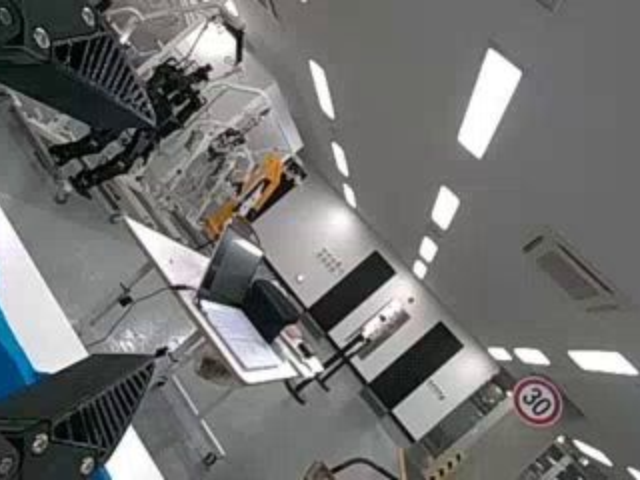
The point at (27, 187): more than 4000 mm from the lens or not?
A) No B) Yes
A
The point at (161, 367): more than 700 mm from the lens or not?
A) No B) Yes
B
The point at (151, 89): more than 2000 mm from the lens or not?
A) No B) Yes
B
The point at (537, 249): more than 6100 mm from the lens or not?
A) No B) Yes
A
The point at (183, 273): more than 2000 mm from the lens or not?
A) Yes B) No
B
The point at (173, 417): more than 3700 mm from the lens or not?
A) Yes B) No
B
